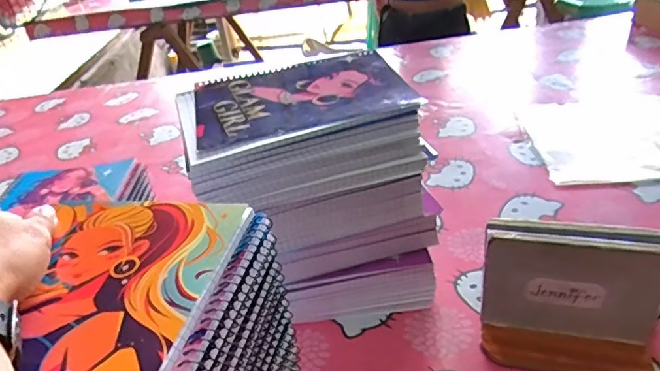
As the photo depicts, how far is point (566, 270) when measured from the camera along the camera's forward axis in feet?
1.436

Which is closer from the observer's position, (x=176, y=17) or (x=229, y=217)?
(x=229, y=217)

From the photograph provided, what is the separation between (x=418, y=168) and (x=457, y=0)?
4.879 feet

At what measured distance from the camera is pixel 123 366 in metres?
0.229

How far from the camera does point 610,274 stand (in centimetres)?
42.6

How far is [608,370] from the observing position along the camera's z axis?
1.451 ft

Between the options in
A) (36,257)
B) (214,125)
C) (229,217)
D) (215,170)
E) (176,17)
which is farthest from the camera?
(176,17)

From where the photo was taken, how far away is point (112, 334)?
0.245 meters

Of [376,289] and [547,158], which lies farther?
[547,158]

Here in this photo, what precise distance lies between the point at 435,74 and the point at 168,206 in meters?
0.813

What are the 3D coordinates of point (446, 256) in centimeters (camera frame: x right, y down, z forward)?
(14.1, 8.6, 60.0)

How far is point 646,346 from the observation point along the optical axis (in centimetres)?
45.7

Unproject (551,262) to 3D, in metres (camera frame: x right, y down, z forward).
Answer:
(0.196, 0.069, 0.439)

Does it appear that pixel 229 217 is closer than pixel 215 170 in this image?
Yes

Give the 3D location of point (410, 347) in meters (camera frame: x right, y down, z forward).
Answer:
(0.080, 0.162, 0.495)

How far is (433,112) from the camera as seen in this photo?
0.931 m

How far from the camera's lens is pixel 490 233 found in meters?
0.446

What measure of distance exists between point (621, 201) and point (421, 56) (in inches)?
24.40

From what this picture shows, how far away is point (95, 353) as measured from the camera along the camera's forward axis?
0.237 m

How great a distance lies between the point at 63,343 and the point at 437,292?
39.1 centimetres

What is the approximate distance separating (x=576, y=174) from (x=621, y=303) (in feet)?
1.047

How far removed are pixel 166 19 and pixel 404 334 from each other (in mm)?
1958

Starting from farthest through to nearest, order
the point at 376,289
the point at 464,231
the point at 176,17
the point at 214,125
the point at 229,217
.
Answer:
the point at 176,17
the point at 464,231
the point at 376,289
the point at 214,125
the point at 229,217
